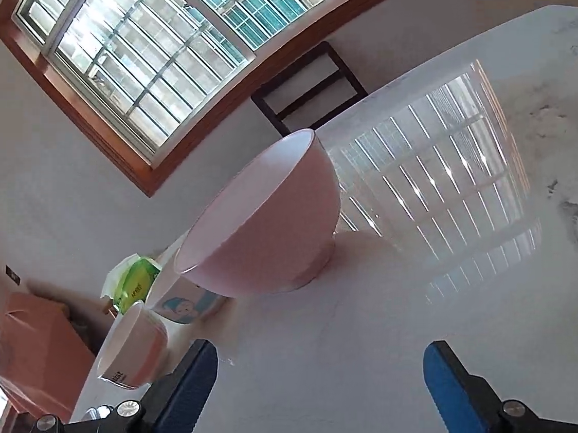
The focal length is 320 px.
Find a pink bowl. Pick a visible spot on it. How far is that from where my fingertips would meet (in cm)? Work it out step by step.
Where the fingertips would meet: at (321, 346), depth: about 12.9 cm
Pink bowl: at (264, 236), depth: about 18.0 cm
Ahead = object depth - fingertip depth = 18.0 - 12.9 = 5.1 cm
Right of the fingertips: about -3.2 cm
Down from the fingertips: about -5.0 cm
Straight-line distance = sqrt(ahead^2 + right^2 + down^2) = sqrt(5.1^2 + (-3.2)^2 + (-5.0)^2) = 7.8 cm
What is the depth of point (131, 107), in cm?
124.5
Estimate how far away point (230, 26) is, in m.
0.96
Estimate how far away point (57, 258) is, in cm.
161.6
